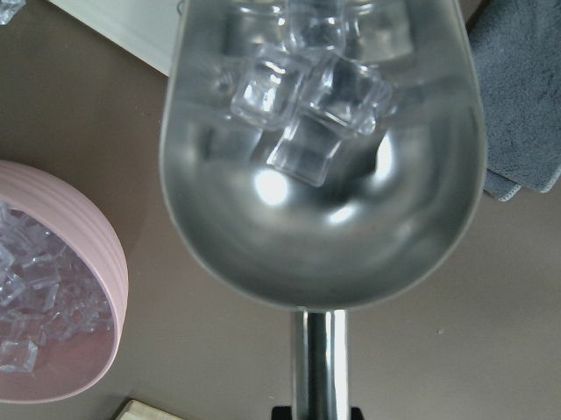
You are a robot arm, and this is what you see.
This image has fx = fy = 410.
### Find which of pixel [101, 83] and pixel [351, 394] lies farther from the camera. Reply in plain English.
Pixel [351, 394] is further away.

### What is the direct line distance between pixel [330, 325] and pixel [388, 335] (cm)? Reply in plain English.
Around 31.2 centimetres.

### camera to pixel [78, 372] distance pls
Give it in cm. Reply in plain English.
Close to 33.0 centimetres.

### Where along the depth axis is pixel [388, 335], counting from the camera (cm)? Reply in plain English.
The camera is 40.1 centimetres from pixel [388, 335].

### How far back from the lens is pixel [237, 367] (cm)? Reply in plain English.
Depth: 42.9 centimetres.

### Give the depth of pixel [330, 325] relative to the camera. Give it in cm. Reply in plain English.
About 11.7 centimetres from the camera.

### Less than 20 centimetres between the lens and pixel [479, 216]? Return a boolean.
False

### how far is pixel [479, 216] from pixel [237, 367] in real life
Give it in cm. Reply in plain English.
Estimated: 28.1 centimetres.

